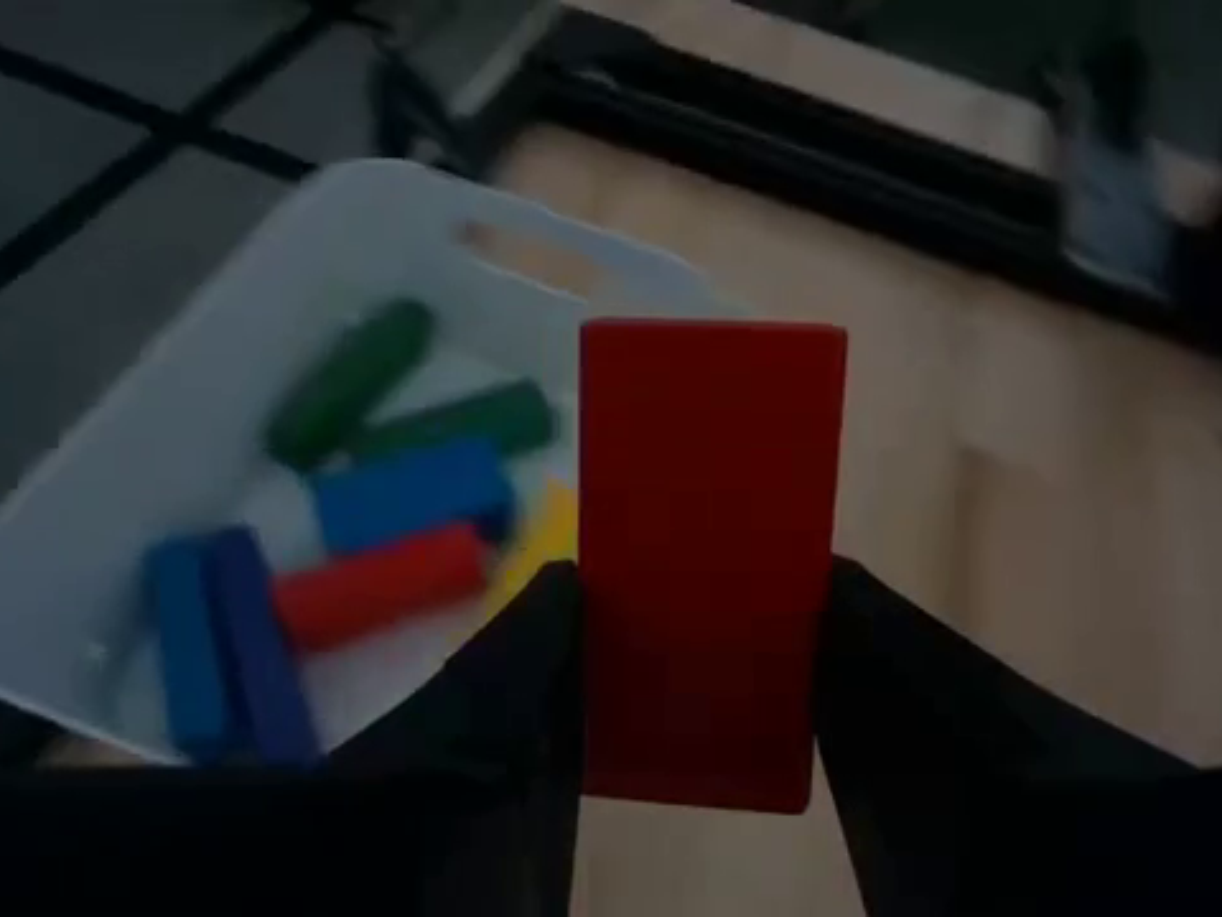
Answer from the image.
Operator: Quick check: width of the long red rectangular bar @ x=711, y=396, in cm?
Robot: approx. 2.8 centimeters
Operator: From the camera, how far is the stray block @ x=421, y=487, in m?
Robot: approx. 0.268 meters
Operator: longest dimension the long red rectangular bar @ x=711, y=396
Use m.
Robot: approx. 0.058 meters
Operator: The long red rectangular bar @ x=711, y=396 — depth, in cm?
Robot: approx. 9.1 centimeters
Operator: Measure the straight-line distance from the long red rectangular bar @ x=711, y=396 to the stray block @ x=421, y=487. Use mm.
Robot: approx. 194 millimeters
